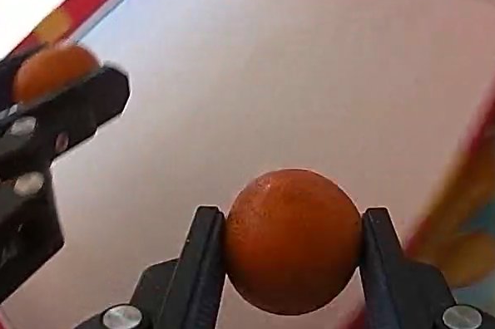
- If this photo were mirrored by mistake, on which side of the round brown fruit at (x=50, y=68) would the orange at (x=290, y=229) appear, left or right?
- Left.
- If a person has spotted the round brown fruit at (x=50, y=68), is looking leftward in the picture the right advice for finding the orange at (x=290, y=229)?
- No.
